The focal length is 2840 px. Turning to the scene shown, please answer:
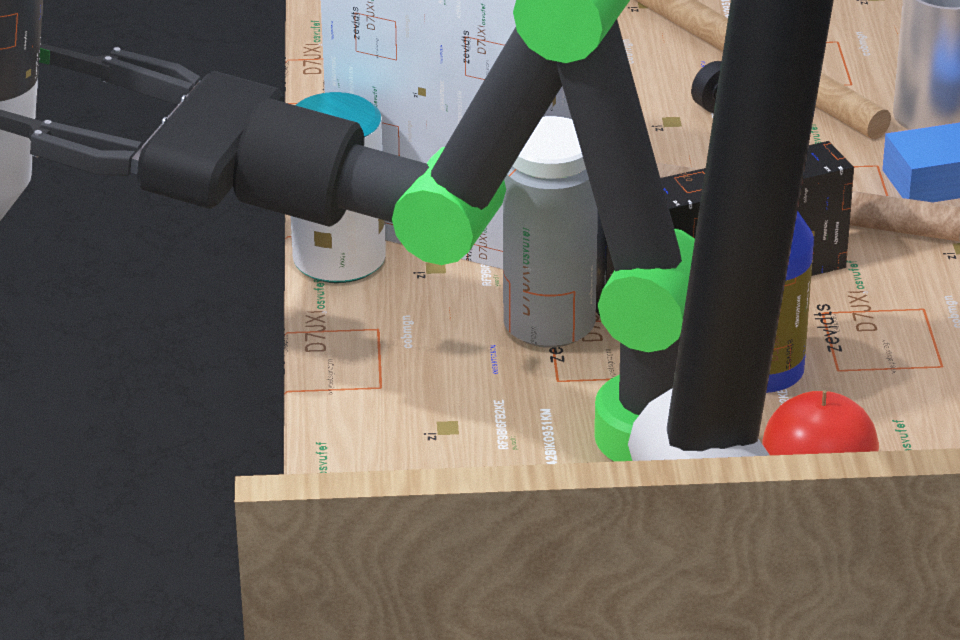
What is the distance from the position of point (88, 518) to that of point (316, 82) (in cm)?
78.5

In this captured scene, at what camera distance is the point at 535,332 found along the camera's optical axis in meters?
1.924

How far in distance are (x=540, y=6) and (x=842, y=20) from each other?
0.701m

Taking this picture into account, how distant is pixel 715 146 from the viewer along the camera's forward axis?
1444 millimetres

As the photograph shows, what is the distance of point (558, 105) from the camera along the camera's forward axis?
1959mm

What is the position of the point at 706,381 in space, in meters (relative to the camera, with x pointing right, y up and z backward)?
(0.120, -0.033, -1.507)

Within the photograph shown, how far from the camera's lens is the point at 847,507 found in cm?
138.4

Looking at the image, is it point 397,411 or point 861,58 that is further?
point 861,58

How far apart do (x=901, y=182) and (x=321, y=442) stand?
1.669ft

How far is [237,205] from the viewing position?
3.343m

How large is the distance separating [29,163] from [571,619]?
66.4cm

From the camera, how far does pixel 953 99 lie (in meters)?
2.142

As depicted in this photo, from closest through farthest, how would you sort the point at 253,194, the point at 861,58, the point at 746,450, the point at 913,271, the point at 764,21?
1. the point at 764,21
2. the point at 746,450
3. the point at 253,194
4. the point at 913,271
5. the point at 861,58

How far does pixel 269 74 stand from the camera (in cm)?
359.6

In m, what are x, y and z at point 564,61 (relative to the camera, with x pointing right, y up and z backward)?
(0.050, 0.153, -1.677)

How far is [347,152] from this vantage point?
1827 millimetres

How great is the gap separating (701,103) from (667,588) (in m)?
0.831

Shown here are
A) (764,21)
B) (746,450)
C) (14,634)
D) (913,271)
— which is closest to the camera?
(764,21)

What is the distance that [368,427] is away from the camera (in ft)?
6.116

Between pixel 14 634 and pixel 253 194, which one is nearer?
pixel 253 194

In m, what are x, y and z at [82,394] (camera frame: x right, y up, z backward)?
(-0.425, -0.080, -3.037)

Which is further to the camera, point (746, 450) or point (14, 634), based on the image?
point (14, 634)

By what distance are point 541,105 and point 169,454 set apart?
4.252ft
